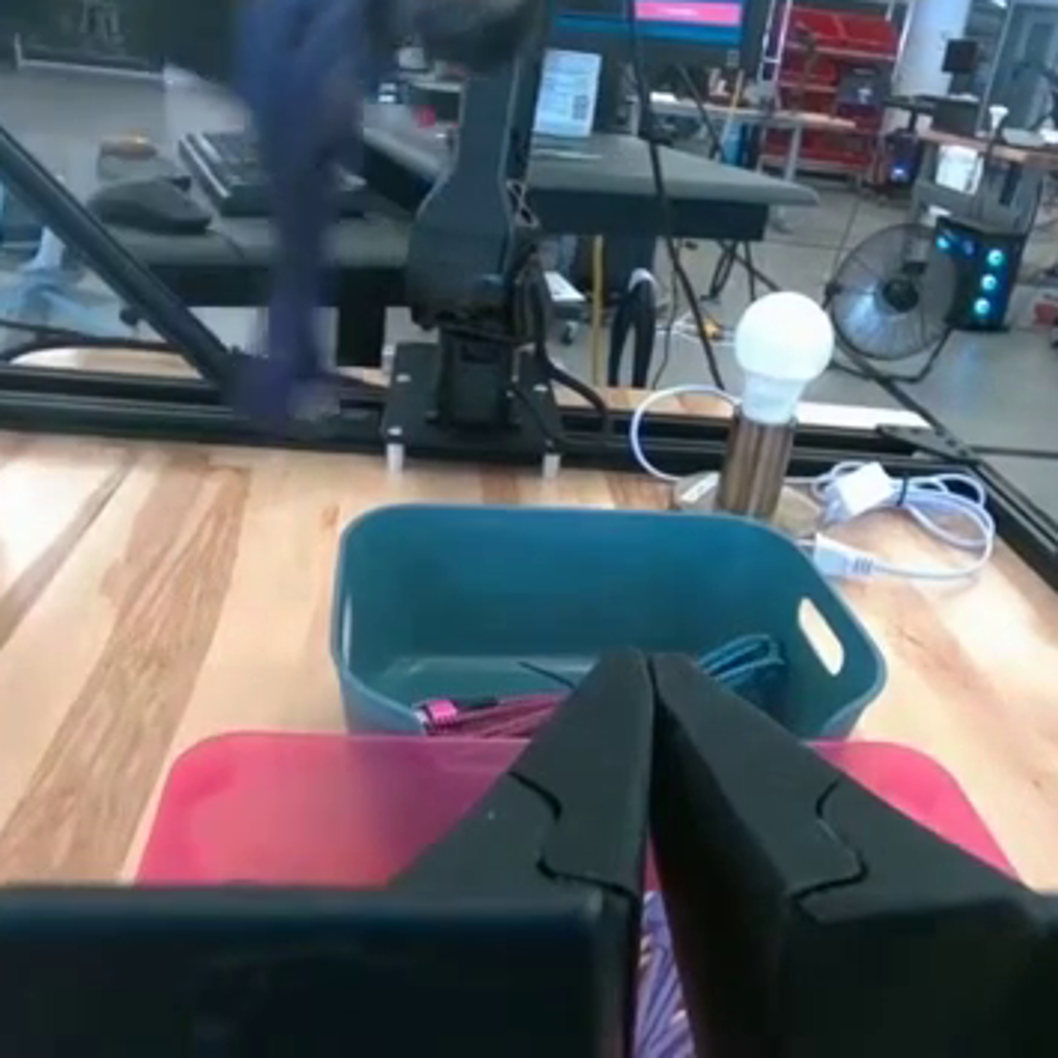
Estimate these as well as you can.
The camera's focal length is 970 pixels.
Operator: To push the white light bulb off the nearer of the photo's left and right edges, which side of it do I poke, right or left?
Robot: Left.
Operator: If you faced the camera, which of your ears, left or right, would be nearer to the white light bulb?
Robot: Left.
